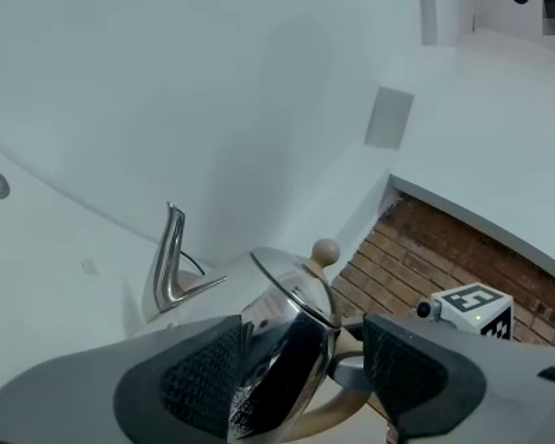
Q: Depth order question: does pixel 432,92 come after pixel 141,109 going away from the camera?
A: Yes.
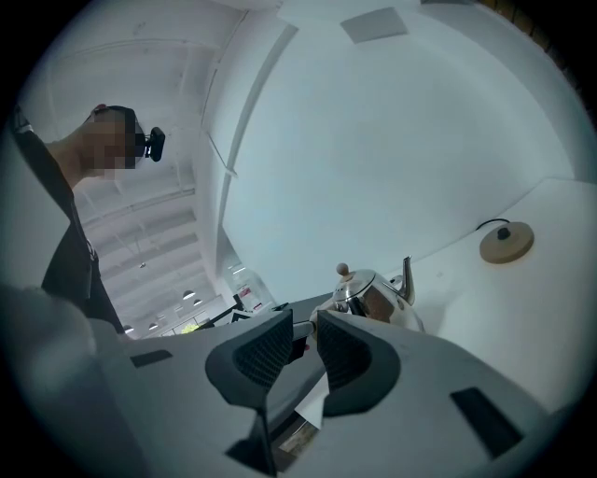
Q: Depth order question: does pixel 288,170 come after pixel 270,320 going away from the camera?
A: Yes.
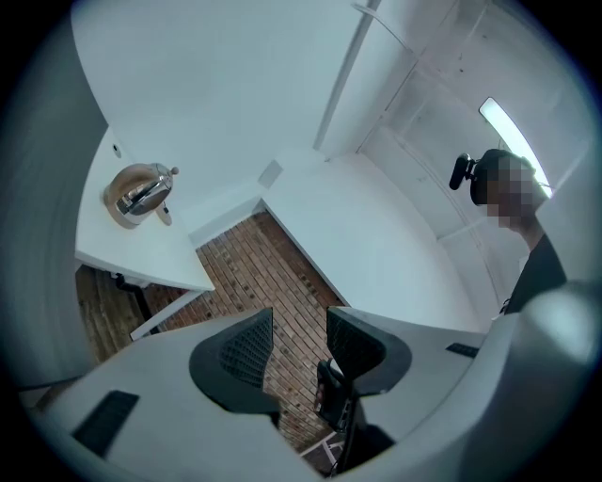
Q: Depth order question: does pixel 364,199 come after pixel 307,139 going away from the camera?
A: Yes.
